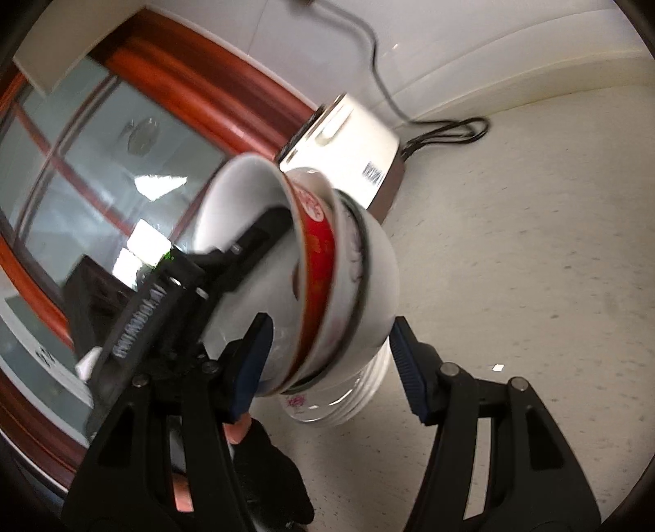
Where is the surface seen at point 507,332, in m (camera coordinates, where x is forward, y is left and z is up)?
(0.147, -0.130, -0.053)

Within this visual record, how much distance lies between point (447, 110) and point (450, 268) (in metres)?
0.275

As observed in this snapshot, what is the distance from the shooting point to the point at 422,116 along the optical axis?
0.368 meters

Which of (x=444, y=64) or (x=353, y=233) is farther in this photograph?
(x=444, y=64)

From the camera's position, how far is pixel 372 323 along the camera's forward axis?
3.89 inches

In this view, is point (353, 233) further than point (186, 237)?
No

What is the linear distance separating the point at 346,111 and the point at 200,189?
45.1 cm

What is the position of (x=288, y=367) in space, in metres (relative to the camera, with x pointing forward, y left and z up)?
(0.090, 0.016, -0.041)

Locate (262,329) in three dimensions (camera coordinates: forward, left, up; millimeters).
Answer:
(104, 30, -30)

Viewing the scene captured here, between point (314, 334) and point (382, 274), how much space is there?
0.037m

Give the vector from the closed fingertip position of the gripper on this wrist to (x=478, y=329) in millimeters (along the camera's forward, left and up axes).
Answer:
(39, -115, -18)

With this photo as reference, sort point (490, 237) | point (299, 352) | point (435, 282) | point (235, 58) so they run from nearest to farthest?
point (299, 352) → point (490, 237) → point (435, 282) → point (235, 58)

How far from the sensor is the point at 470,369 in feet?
0.509

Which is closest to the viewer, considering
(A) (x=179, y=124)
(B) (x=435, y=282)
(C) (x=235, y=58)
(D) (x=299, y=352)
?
(D) (x=299, y=352)

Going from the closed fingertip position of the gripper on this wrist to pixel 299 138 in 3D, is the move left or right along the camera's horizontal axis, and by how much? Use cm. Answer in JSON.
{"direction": "left", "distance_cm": 4.0}

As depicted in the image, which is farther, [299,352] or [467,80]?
[467,80]

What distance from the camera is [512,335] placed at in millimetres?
141

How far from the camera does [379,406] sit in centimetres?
19.6

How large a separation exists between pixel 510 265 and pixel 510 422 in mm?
158

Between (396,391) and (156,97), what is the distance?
0.781 metres

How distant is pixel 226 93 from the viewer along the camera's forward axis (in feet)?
1.587

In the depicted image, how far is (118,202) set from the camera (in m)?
0.502

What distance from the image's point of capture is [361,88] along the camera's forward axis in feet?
1.264

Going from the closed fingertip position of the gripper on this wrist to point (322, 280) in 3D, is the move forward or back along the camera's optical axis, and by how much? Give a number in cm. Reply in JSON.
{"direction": "back", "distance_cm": 4.1}

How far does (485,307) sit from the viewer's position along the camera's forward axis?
0.173 meters

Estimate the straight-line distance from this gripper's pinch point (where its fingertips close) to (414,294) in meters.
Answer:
0.142

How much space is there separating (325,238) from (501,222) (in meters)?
0.192
